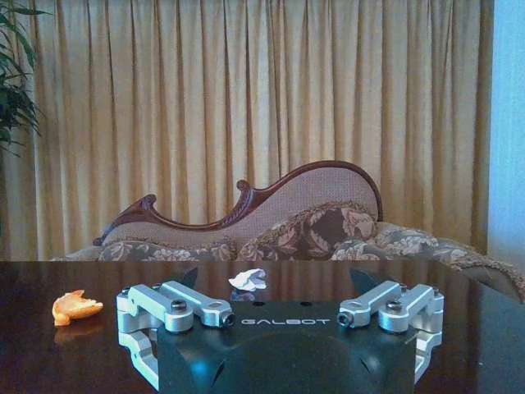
nearest to cam (the small white crumpled scrap at (248, 280)|the small orange scrap at (75, 306)): the small orange scrap
